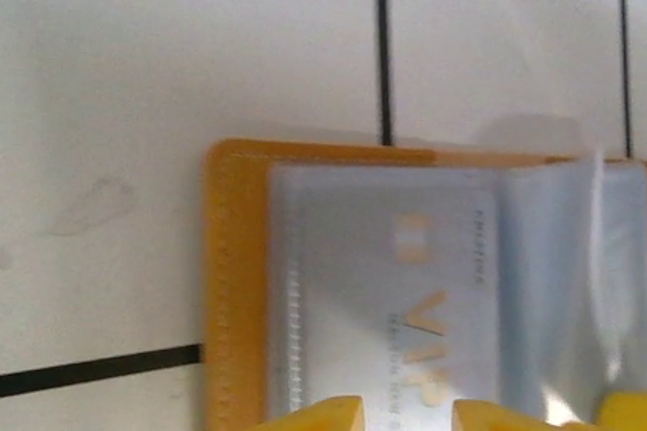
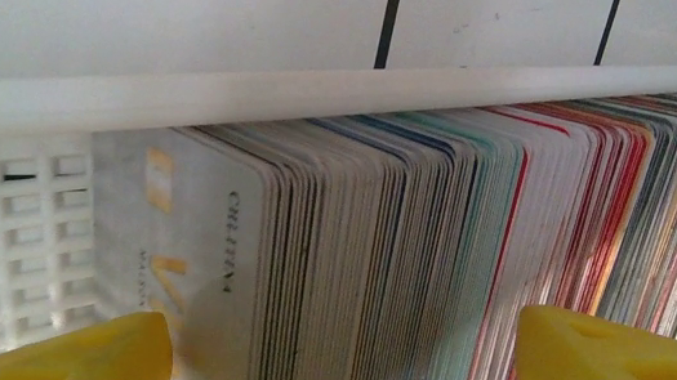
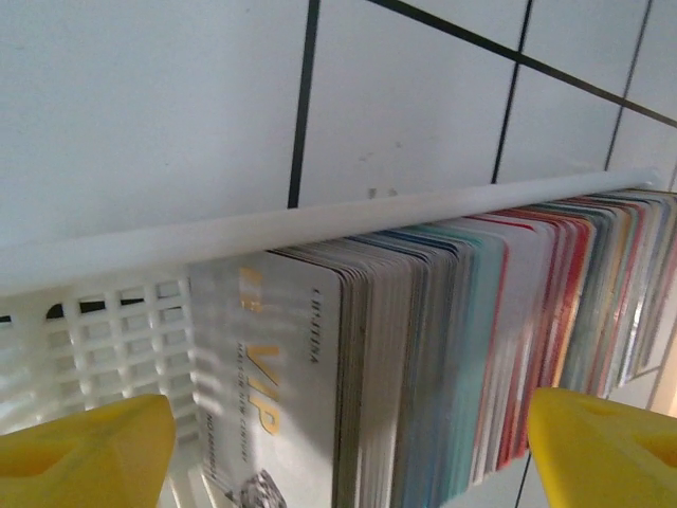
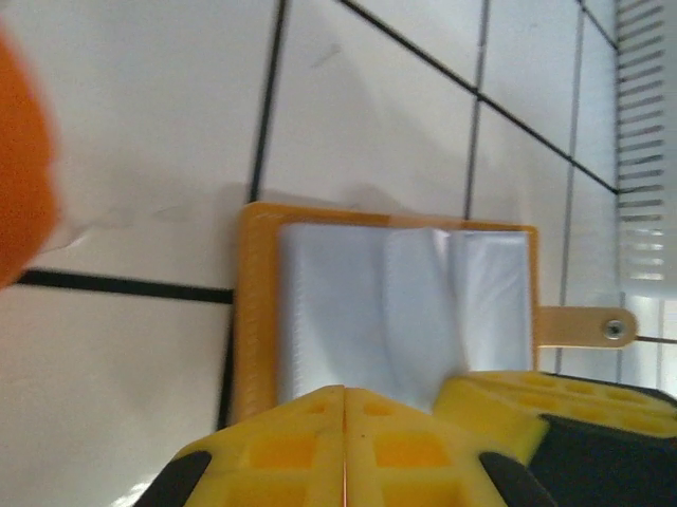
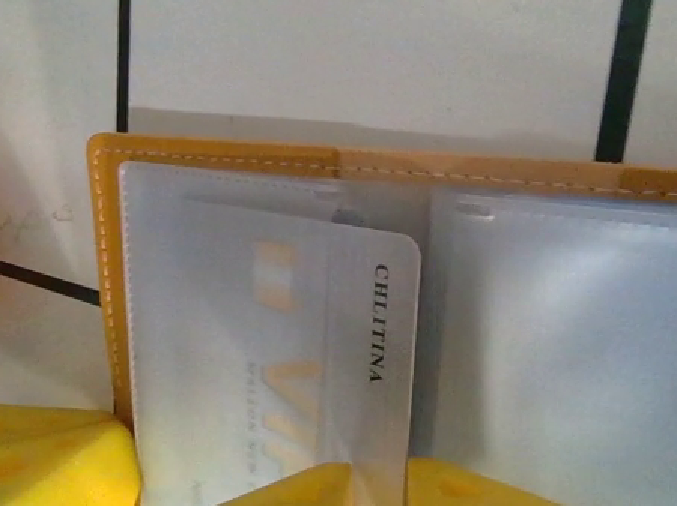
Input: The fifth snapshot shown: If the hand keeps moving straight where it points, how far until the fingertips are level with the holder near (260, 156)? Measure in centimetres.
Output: 3.9
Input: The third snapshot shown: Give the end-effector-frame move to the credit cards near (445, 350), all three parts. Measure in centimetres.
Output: right 2.5 / up 0.4 / forward 1.7
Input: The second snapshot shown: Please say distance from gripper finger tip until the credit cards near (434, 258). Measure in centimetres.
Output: 2.2
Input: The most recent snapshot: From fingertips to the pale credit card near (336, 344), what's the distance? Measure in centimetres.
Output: 2.5
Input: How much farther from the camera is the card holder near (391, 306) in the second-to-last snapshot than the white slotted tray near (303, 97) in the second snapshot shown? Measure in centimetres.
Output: 5.3
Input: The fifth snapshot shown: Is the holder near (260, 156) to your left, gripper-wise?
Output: yes
